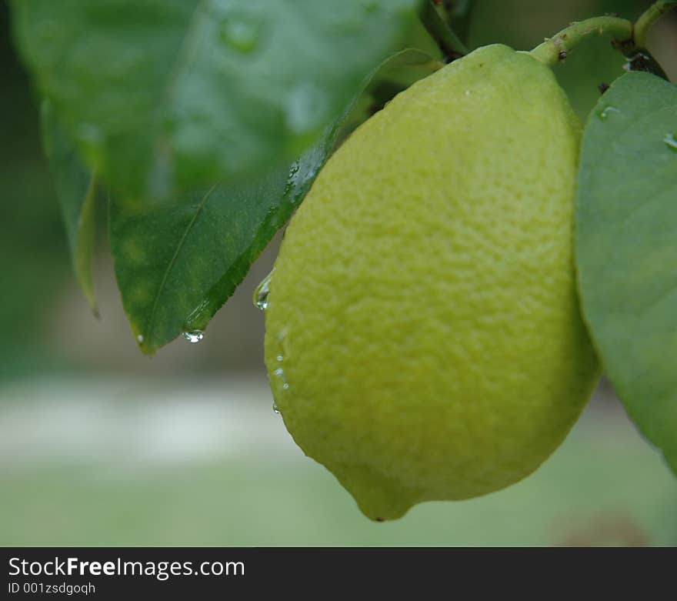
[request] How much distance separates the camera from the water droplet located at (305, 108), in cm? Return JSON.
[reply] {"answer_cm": 17.4}
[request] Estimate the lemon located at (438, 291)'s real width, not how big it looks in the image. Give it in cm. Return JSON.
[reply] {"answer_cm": 5.1}
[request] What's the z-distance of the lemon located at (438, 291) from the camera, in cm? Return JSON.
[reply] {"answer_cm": 21.1}
